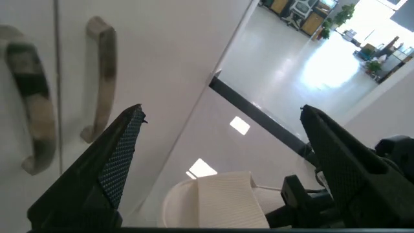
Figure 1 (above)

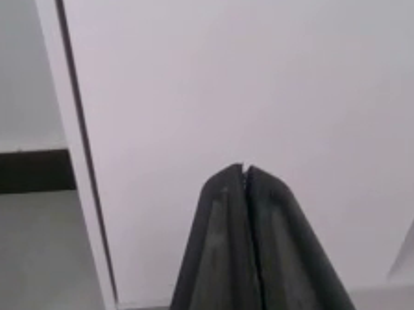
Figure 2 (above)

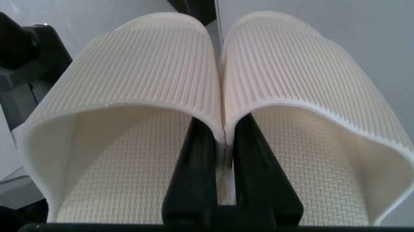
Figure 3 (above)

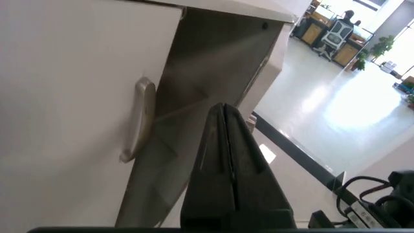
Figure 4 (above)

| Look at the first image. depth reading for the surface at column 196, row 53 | 0.283 m |
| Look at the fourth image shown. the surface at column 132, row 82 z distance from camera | 0.152 m |
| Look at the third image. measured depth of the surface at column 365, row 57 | 0.340 m |
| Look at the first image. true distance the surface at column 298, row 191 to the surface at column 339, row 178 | 0.184 m |
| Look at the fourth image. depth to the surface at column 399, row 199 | 0.256 m |
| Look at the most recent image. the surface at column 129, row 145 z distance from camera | 0.205 m |
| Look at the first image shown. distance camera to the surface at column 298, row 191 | 0.255 m |
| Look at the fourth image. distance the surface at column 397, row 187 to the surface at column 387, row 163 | 1.209 m |
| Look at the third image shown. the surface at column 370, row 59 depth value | 0.335 m |
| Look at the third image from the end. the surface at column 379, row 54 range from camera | 0.319 m |
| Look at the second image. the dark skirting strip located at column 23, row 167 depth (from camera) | 0.683 m |
